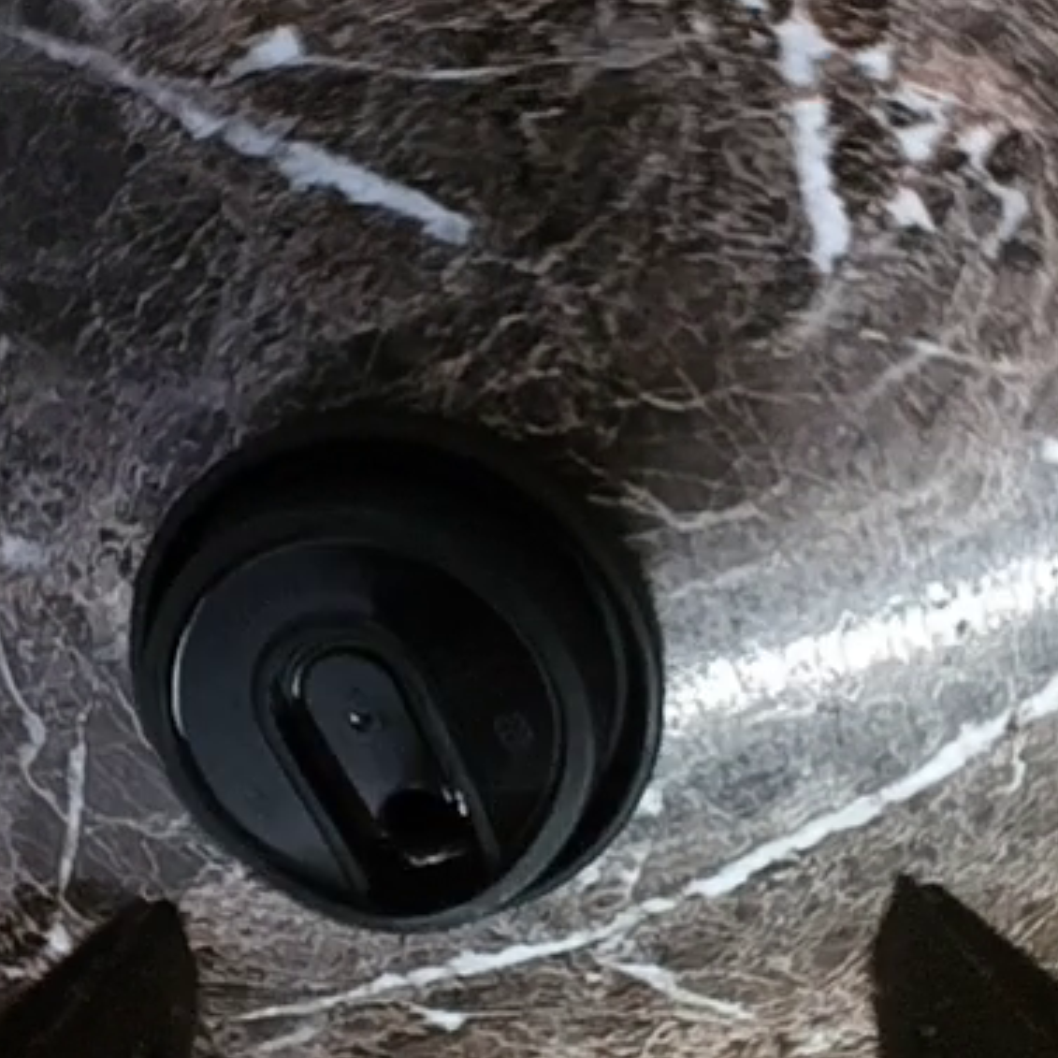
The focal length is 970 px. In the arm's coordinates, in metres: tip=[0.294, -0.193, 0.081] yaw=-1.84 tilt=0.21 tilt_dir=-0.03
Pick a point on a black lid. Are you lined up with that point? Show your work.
Black lid: at (399, 663)
Spot straight below the gripper: (551, 741)
Error right in the picture ~ -0.021 m
Error up in the picture ~ 0.015 m
Picture right, in the arm's axes = (cos(yaw), sin(yaw)) = (cos(-1.84), sin(-1.84)) = (-0.266, -0.964)
Picture up, in the arm's axes = (-sin(yaw), cos(yaw)) = (0.964, -0.266)
Move = error right * picture right + error up * picture up = -0.021 * (-0.266, -0.964) + 0.015 * (0.964, -0.266) = (0.020, 0.016) m
Target = tip + move = (0.294, -0.193) + (0.020, 0.016) = (0.314, -0.177) m
Length of the move = sqrt(0.020**2 + 0.016**2) = 0.026 m
Lined up (within 0.02 m)? 0.026 >= 0.02, so no
